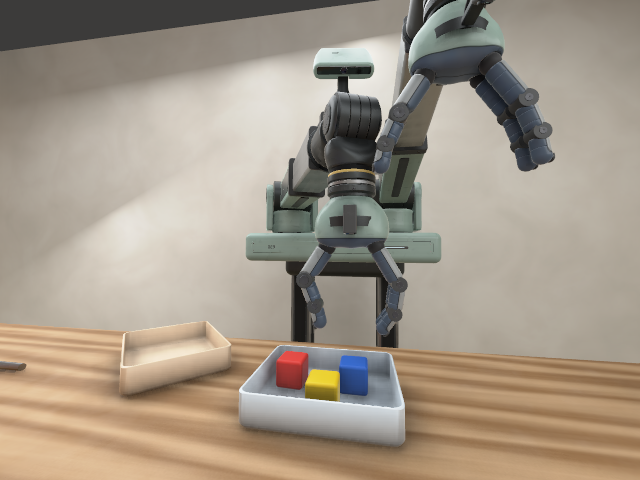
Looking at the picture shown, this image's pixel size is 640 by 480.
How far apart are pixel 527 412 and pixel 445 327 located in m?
1.16

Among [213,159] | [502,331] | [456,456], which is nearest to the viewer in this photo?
[456,456]

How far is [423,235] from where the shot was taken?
755mm

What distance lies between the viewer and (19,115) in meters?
1.79

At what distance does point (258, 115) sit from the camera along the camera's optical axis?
1.52 meters

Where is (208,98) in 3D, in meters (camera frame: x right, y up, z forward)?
(-0.671, 0.851, 1.578)

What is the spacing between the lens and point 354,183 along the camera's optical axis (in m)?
0.30

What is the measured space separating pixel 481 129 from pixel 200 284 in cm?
174.9

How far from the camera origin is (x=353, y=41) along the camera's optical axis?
1.45 m

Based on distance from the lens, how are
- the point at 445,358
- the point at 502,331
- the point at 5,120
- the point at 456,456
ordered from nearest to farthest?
the point at 456,456
the point at 445,358
the point at 502,331
the point at 5,120

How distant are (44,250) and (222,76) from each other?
1621 millimetres

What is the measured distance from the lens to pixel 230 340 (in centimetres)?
49.7

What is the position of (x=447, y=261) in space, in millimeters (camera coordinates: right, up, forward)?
(652, -110, 1341)

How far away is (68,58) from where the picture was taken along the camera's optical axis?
1.75m

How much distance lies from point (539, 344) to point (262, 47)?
85.17 inches

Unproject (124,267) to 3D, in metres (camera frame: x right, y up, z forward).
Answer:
(-1.214, -0.171, 1.628)

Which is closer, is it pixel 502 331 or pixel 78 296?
pixel 502 331

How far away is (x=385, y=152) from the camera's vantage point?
0.904 ft

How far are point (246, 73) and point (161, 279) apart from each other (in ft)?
4.36

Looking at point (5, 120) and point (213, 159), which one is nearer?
point (213, 159)

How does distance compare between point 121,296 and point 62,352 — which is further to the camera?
point 121,296

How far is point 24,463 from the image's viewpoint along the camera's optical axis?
8.35 inches

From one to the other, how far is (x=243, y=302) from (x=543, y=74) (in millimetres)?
1955
